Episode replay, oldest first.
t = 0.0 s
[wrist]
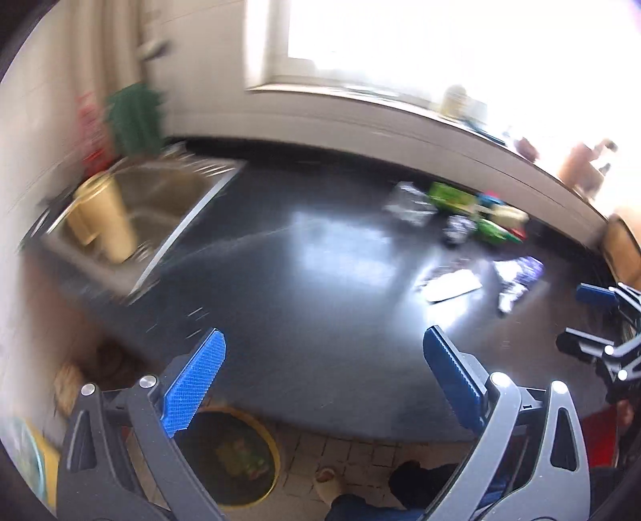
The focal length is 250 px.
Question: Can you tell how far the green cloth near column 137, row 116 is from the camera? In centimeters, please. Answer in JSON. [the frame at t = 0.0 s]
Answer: {"estimate_cm": 37.2}

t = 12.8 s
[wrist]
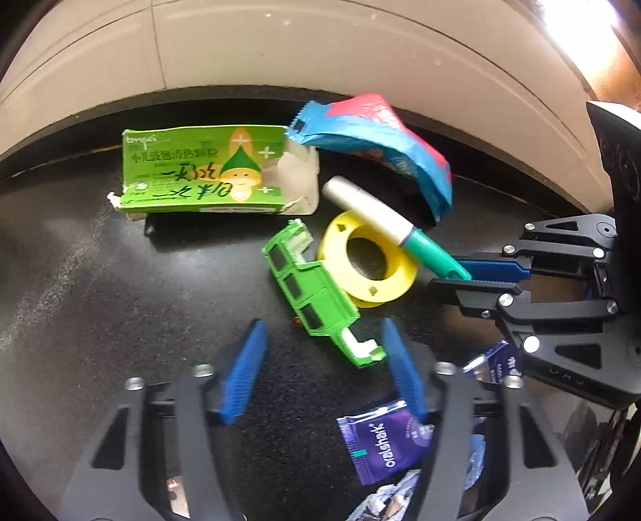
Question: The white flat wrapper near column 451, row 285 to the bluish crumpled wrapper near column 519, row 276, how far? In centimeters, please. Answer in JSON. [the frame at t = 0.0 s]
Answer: {"estimate_cm": 18.7}

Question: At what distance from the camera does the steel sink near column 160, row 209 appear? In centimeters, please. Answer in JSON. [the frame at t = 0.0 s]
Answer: {"estimate_cm": 60.2}

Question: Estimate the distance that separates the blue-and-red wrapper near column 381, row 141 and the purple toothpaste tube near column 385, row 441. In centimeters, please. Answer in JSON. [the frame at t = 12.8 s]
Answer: {"estimate_cm": 16.2}

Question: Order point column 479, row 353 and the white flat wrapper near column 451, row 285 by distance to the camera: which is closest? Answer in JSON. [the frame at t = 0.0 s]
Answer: {"estimate": "point column 479, row 353"}

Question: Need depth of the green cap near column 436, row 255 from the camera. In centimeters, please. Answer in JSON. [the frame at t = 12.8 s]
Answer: {"estimate_cm": 12.4}

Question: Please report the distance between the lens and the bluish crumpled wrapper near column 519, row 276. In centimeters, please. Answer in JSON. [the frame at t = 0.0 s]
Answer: {"estimate_cm": 37.2}

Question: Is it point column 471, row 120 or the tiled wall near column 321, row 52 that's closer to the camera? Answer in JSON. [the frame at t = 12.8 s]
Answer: {"estimate": "tiled wall near column 321, row 52"}

